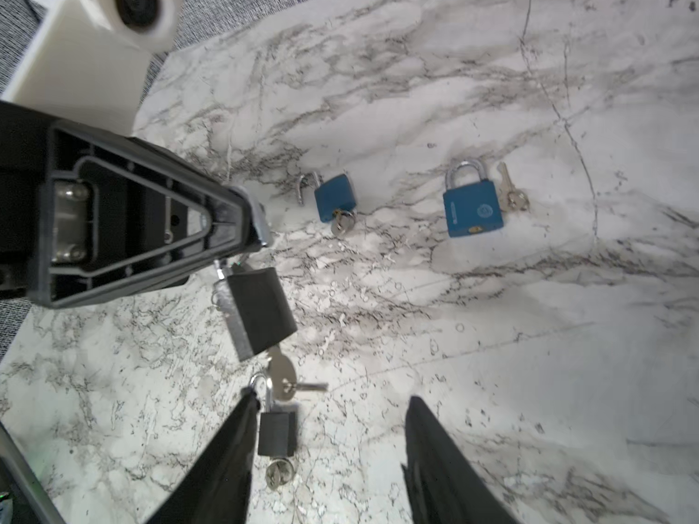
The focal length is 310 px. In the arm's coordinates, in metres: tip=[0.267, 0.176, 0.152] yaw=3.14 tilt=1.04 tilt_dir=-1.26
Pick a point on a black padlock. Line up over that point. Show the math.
Black padlock: at (260, 312)
Spot straight below the gripper: (429, 413)
Offset right in the image ≈ -0.027 m
Offset up in the image ≈ 0.031 m
Image right, in the arm's axes = (cos(yaw), sin(yaw)) = (cos(3.14), sin(3.14)) = (-1.000, 0.002)
Image up, in the arm's axes = (-sin(yaw), cos(yaw)) = (-0.002, -1.000)
Move = offset right × image right + offset up × image up = -0.027 × (-1.000, 0.002) + 0.031 × (-0.002, -1.000) = (0.027, -0.031) m
Target = tip + move = (0.267, 0.176) + (0.027, -0.031) = (0.294, 0.145) m
Length of the move = √(0.027² + (-0.031)²) = 0.041 m
Lined up before moving (within 0.02 m)? 0.041 ≥ 0.02, so no
